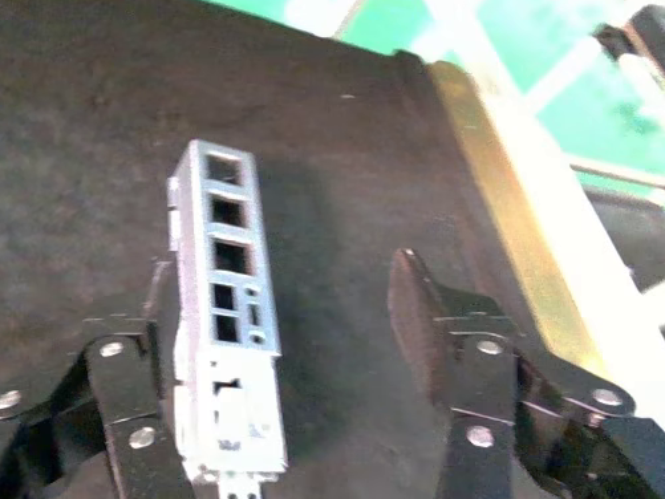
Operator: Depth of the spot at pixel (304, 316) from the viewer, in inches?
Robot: 9.3 in
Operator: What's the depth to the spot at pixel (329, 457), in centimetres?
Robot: 20.7 cm
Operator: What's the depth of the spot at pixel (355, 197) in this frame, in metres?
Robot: 0.294 m
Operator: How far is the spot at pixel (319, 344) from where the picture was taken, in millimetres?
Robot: 233 mm
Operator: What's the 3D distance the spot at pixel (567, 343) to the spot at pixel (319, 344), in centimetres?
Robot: 15.2 cm
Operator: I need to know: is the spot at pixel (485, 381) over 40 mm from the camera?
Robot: yep
